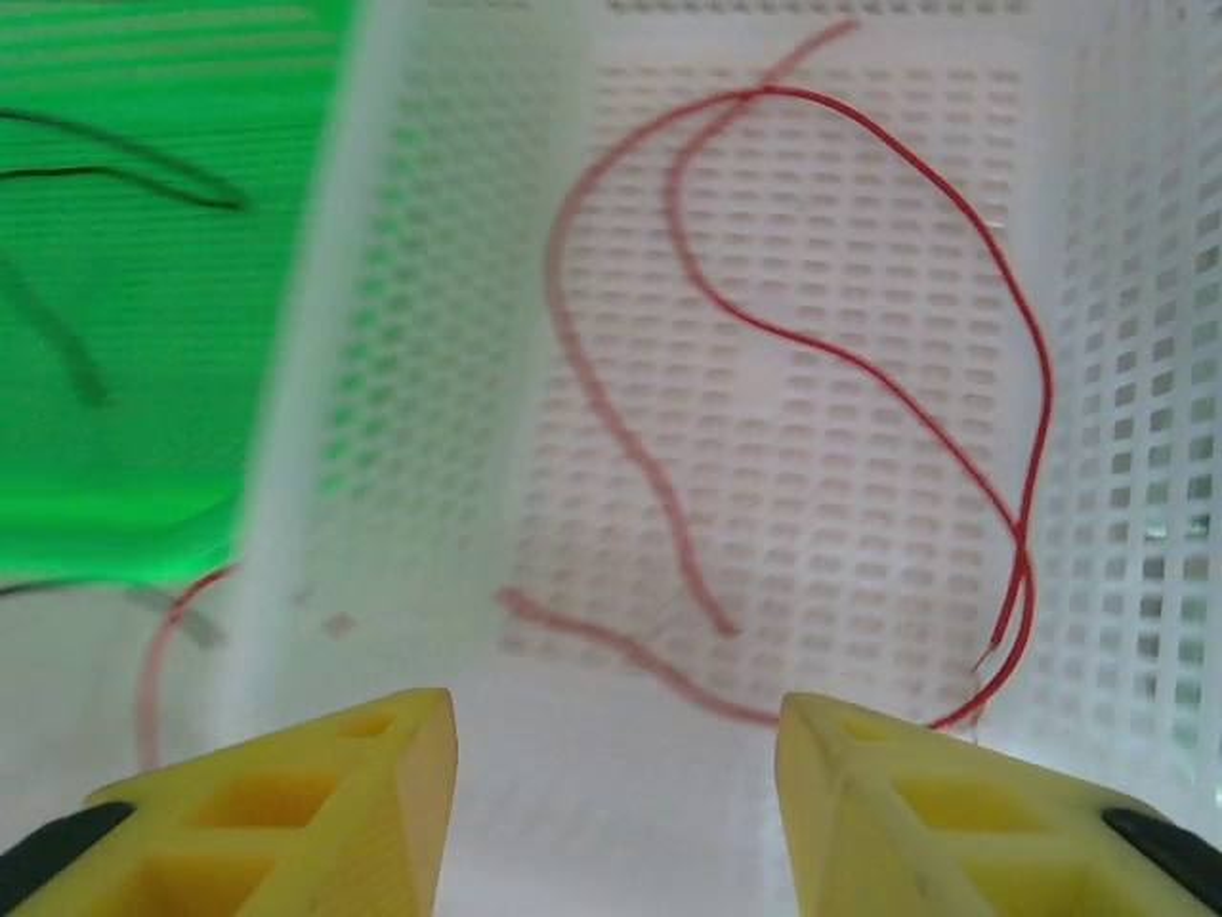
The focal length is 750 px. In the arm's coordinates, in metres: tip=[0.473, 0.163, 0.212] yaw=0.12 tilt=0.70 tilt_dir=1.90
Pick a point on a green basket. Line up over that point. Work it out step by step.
Green basket: pixel (121, 486)
Where the gripper would land: (704, 658)
Error right in the image ≈ -0.261 m
Error up in the image ≈ 0.071 m
Image right, in the arm's axes = (cos(yaw), sin(yaw)) = (cos(0.12), sin(0.12)) = (0.993, 0.120)
Image up, in the arm's axes = (-sin(yaw), cos(yaw)) = (-0.120, 0.993)
Move = error right × image right + error up × image up = -0.261 × (0.993, 0.120) + 0.071 × (-0.120, 0.993) = (-0.268, 0.039) m
Goal = tip + move = (0.473, 0.163) + (-0.268, 0.039) = (0.205, 0.202) m
Length of the move = √((-0.268)² + 0.039²) = 0.271 m
Lined up before moving (within 0.02 m)? 0.271 ≥ 0.02, so no
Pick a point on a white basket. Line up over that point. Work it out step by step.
White basket: pixel (440, 469)
Where the gripper would land: (704, 658)
Error right in the image ≈ -0.090 m
Error up in the image ≈ 0.065 m
Image right, in the arm's axes = (cos(yaw), sin(yaw)) = (cos(0.12), sin(0.12)) = (0.993, 0.120)
Image up, in the arm's axes = (-sin(yaw), cos(yaw)) = (-0.120, 0.993)
Move = error right × image right + error up × image up = -0.090 × (0.993, 0.120) + 0.065 × (-0.120, 0.993) = (-0.097, 0.054) m
Goal = tip + move = (0.473, 0.163) + (-0.097, 0.054) = (0.376, 0.217) m
Length of the move = √((-0.097)² + 0.054²) = 0.111 m
Lined up before moving (within 0.02 m)? 0.111 ≥ 0.02, so no
